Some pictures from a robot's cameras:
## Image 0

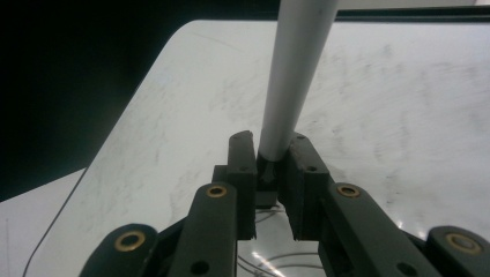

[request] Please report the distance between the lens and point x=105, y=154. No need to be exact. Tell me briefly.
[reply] 0.23 m or so.
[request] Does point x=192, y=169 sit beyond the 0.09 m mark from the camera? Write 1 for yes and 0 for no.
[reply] 1
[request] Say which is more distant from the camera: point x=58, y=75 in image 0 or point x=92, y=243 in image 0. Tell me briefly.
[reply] Looks like point x=58, y=75 in image 0.
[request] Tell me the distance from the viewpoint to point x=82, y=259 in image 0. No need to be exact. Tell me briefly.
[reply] Around 0.19 m.
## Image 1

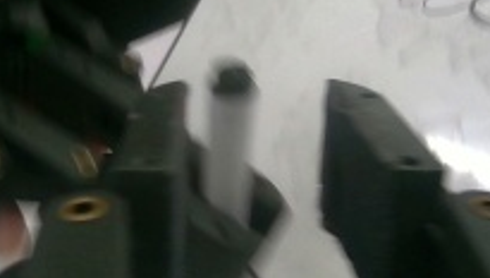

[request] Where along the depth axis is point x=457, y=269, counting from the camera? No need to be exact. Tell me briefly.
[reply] Close to 0.07 m.
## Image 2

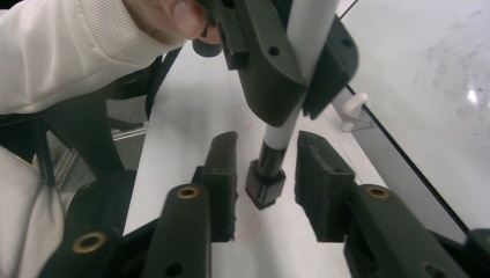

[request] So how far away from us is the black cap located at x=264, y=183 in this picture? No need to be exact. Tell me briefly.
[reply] I'd say 0.12 m.
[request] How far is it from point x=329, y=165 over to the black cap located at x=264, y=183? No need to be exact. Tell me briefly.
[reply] I get 0.05 m.
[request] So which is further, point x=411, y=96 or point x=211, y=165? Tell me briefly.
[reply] Point x=411, y=96 is further.
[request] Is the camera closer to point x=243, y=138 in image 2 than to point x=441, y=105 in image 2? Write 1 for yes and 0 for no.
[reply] 0
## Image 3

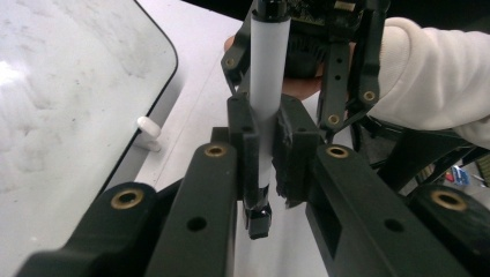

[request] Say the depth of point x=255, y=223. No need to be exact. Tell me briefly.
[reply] Estimated at 0.12 m.
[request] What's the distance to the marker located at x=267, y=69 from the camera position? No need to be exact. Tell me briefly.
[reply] Depth: 0.09 m.
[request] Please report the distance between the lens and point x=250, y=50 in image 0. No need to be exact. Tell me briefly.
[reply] The depth is 0.18 m.
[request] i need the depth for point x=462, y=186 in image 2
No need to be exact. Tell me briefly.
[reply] Estimated at 0.14 m.
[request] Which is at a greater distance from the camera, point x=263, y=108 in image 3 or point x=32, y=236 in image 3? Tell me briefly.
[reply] That's point x=32, y=236 in image 3.
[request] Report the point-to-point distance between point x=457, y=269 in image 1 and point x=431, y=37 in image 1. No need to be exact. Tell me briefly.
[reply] Just about 0.20 m.
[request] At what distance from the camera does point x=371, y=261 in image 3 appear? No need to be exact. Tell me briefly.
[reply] Approximately 0.05 m.
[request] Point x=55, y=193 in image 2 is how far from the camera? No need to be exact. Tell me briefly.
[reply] Depth: 0.35 m.
